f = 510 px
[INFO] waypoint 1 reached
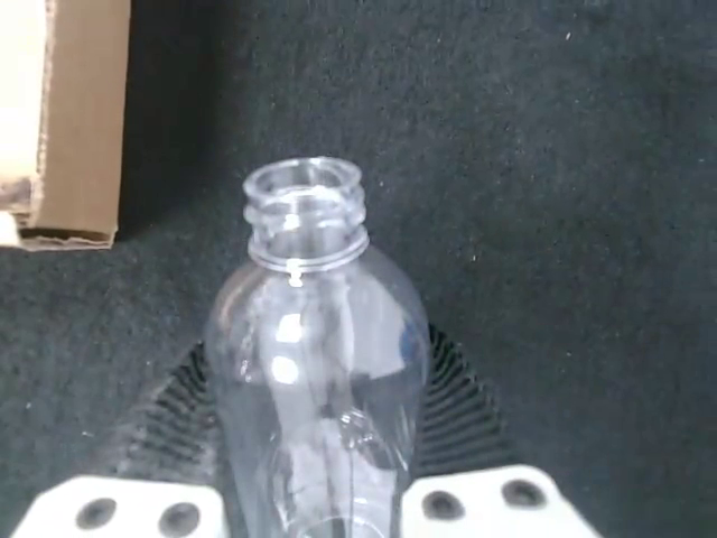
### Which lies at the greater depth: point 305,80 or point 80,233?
point 305,80

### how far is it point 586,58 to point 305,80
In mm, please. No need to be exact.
91 mm

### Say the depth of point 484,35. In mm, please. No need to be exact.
164 mm

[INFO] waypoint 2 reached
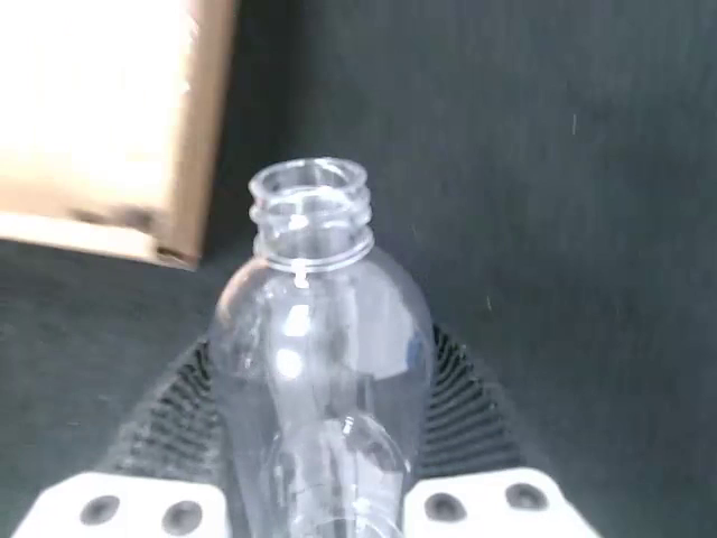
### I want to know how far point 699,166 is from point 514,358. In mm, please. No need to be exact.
105 mm

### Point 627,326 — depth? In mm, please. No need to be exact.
196 mm

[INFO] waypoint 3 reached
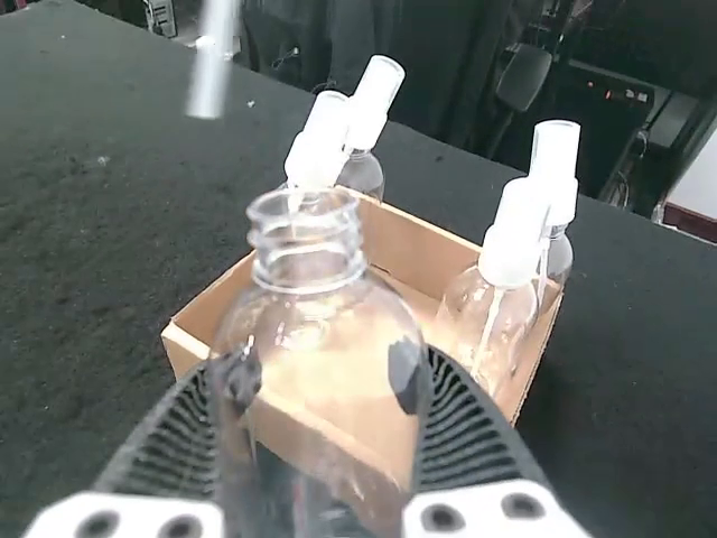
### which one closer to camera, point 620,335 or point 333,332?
point 333,332

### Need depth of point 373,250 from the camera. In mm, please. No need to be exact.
384 mm

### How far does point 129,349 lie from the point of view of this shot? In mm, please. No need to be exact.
336 mm

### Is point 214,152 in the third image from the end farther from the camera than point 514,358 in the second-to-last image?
no

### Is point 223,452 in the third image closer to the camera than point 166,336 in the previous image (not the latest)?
yes

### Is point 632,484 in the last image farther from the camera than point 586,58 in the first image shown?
yes

